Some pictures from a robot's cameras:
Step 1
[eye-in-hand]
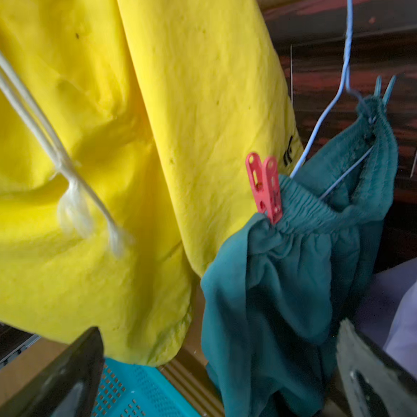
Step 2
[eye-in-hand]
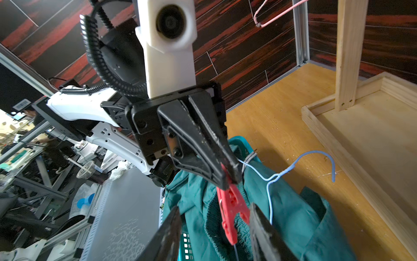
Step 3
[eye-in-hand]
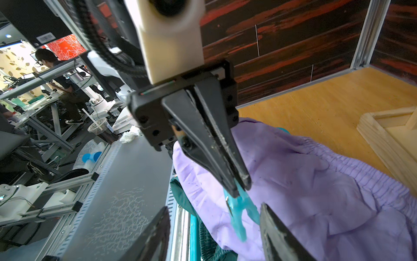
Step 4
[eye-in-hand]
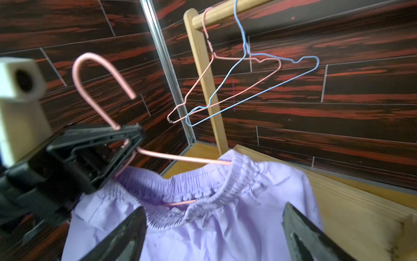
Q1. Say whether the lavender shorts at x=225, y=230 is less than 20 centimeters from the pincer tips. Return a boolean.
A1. True

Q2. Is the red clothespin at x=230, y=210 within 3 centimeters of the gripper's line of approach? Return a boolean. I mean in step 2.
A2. True

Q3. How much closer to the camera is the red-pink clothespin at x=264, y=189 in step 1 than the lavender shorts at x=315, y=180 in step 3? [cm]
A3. 3.6

